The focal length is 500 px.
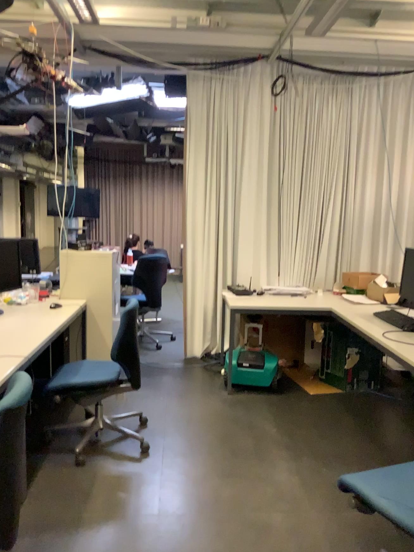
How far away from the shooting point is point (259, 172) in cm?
478

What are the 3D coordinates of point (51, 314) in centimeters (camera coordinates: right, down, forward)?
(-104, 26, 337)

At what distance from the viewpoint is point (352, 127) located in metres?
4.75

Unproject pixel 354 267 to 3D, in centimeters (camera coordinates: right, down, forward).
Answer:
(145, -8, 492)

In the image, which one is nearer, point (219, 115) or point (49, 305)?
point (49, 305)

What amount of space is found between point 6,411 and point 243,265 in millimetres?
3500

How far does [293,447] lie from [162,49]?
11.0 feet

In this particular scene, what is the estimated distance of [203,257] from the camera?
4838mm

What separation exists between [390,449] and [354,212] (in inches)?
96.3

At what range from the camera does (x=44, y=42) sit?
3793 millimetres

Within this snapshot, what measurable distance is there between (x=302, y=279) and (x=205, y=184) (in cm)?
132

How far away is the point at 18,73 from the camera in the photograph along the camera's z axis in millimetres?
2915

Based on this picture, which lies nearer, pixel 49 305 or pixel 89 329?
pixel 49 305

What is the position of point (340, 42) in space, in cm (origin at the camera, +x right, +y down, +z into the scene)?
(107, -188, 405)

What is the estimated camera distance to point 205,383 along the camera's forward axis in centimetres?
432

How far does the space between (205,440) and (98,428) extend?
2.27 feet

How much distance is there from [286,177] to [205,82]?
1.15 meters

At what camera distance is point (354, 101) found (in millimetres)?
4719

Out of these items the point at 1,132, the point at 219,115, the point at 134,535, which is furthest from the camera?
the point at 219,115

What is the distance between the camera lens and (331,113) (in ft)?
15.5

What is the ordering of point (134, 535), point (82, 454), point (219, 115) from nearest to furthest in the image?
1. point (134, 535)
2. point (82, 454)
3. point (219, 115)

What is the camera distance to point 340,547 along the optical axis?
2202 millimetres
